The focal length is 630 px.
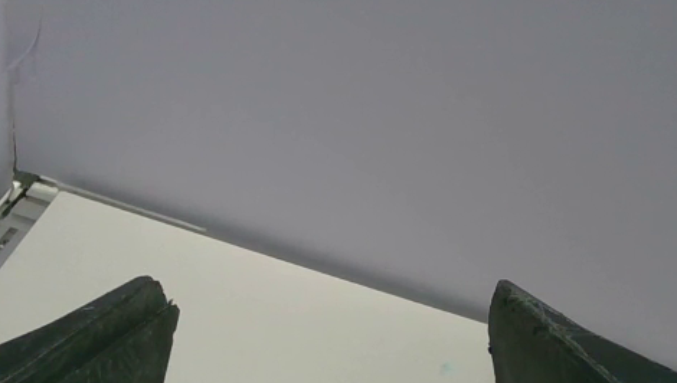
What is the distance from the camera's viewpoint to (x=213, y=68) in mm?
560

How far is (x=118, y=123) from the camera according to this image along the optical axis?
61.8 centimetres

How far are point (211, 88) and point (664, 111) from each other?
1.279 feet

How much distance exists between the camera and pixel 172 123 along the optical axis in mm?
606

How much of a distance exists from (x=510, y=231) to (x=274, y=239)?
0.820 feet

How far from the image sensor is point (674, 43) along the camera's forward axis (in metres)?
0.473

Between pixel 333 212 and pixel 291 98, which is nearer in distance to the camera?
pixel 291 98

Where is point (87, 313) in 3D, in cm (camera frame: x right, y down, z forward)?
(-4.7, 2.3, 11.6)

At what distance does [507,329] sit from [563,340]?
0.095 feet

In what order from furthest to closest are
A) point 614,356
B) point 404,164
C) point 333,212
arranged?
point 333,212 > point 404,164 > point 614,356

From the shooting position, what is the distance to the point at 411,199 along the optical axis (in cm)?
61.6

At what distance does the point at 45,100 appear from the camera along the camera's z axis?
61.8cm

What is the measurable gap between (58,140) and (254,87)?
23.2cm

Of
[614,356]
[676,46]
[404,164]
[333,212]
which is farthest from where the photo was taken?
[333,212]

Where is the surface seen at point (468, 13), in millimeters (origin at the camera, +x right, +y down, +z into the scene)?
(101, -137, 487)

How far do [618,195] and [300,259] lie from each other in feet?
1.096

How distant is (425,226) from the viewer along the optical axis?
63.5cm

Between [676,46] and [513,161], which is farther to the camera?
[513,161]

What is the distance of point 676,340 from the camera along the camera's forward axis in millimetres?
681

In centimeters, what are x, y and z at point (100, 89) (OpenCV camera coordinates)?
(-22.5, -9.6, 59.7)

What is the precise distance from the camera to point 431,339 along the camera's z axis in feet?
2.136

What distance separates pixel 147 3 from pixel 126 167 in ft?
0.624

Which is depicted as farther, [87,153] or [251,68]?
[87,153]
